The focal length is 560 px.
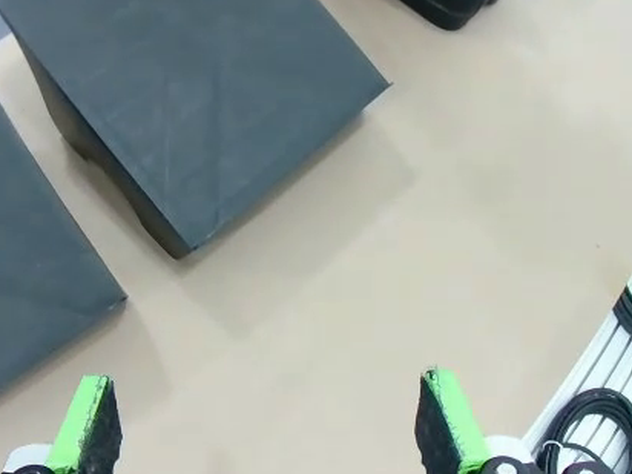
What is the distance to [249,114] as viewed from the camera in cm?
39.7

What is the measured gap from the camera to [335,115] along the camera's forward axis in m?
0.422

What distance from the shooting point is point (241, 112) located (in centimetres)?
39.5

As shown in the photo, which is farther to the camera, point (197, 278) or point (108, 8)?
point (197, 278)

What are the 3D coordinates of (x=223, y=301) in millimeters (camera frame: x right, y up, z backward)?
(-71, -50, -423)

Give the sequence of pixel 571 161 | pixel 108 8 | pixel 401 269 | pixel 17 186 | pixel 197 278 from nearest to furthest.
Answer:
pixel 17 186, pixel 108 8, pixel 197 278, pixel 401 269, pixel 571 161

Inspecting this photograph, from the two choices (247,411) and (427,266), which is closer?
(247,411)

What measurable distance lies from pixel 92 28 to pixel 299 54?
16.0 centimetres

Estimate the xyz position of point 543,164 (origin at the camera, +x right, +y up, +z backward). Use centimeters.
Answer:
(23.1, 7.1, -52.5)

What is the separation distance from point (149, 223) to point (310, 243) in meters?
0.130

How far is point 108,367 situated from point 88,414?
0.304 meters

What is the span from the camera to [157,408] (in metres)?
0.388

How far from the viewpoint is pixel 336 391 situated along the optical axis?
1.375 feet

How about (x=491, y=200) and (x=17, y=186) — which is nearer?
(x=17, y=186)

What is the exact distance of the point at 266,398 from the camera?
1.336 feet

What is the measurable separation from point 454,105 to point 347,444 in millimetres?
329

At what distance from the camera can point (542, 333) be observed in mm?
469

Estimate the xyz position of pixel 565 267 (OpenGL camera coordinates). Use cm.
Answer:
(23.9, -2.9, -49.4)

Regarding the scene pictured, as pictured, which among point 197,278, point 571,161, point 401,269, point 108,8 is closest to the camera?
point 108,8

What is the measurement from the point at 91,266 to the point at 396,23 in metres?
0.389

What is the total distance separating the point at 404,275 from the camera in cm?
46.0

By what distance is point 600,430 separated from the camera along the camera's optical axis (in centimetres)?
60.5

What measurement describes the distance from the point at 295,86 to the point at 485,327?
0.255 m
